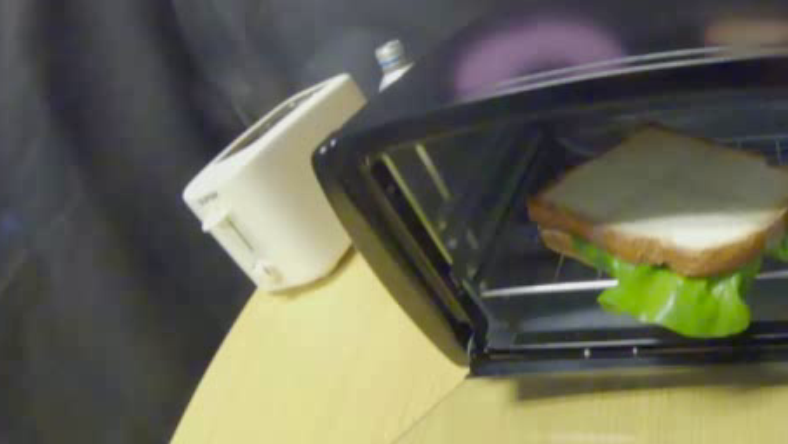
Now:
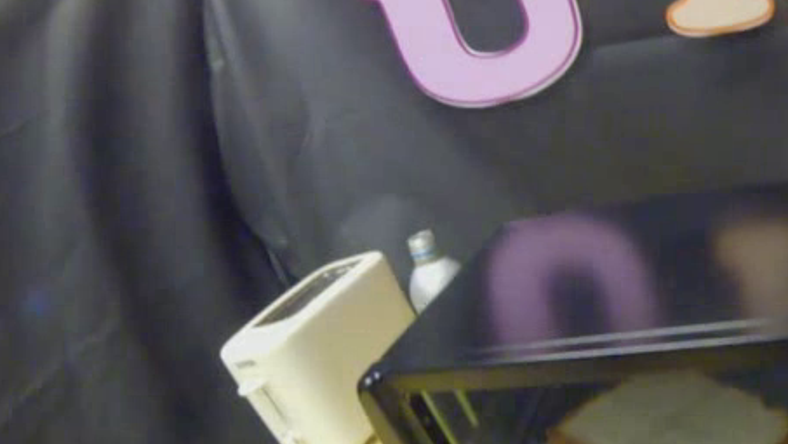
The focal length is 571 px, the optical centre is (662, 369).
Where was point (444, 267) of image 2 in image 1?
[412, 65]
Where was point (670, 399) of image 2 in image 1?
[663, 166]
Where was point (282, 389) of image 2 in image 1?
[248, 217]
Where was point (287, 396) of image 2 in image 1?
[254, 224]
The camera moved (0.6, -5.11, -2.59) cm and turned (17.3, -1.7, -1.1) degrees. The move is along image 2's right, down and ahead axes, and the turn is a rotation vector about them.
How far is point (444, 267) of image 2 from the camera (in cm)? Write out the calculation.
Match in image 1: (412, 65)
Lens distortion: too large to triangulate
Depth ≈ 47.9 cm
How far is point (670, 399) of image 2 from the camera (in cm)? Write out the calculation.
Match in image 1: (663, 166)
Lens distortion: too large to triangulate
Depth ≈ 32.7 cm
